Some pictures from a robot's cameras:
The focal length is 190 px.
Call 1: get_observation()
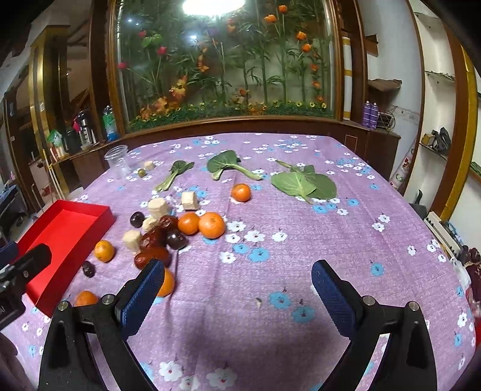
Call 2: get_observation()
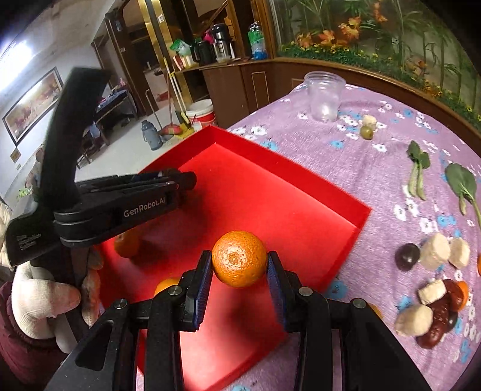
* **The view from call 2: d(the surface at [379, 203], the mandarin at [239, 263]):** 7.3 inches.
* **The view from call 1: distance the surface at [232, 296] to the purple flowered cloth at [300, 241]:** 4.8 inches.
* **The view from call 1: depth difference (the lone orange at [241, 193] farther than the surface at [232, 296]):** 5.1 inches.
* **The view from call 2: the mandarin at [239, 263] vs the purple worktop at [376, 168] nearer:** The mandarin.
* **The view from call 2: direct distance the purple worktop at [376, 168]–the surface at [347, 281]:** 6.6 inches.
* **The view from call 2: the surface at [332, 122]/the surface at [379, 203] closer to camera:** The surface at [379, 203].
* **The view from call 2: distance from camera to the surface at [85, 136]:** 87.8 inches.
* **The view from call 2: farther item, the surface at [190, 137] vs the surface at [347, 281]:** The surface at [190, 137].
